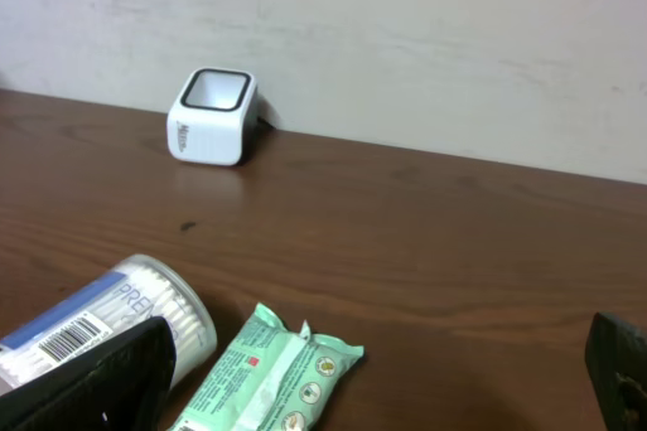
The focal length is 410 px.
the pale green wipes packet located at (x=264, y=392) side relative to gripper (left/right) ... left
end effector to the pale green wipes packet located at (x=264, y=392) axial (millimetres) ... 89
